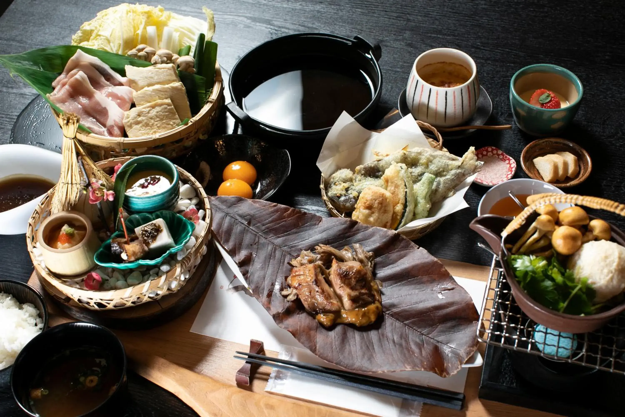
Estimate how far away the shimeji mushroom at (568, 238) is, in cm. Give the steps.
Opposite edges: (551, 240), (582, 240)
Real size ≈ 2.9 cm
Size in pixels = 582 − 551 = 31 px
Focal length ≈ 880 px
Depth = focal length × real size ÷ size in pixels = 880 × 2.9 ÷ 31 = 82.3 cm
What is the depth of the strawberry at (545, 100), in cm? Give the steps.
Opposite edges: (530, 97), (561, 106)
Real size ≈ 4.0 cm
Size in pixels = √((561 − 530)² + (106 − 97)²) = 32 px
Depth = focal length × real size ÷ size in pixels = 880 × 4.0 ÷ 32 = 110.0 cm
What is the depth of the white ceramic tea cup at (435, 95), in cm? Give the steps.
Opposite edges: (442, 47), (442, 127)
Real size ≈ 10.0 cm
Size in pixels = 127 − 47 = 80 px
Depth = focal length × real size ÷ size in pixels = 880 × 10.0 ÷ 80 = 110.0 cm
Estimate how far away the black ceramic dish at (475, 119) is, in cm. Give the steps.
Opposite edges: (399, 113), (492, 110)
Real size ≈ 12.2 cm
Size in pixels = √((492 − 399)² + (113 − 110)²) = 93 px
Depth = focal length × real size ÷ size in pixels = 880 × 12.2 ÷ 93 = 115.4 cm
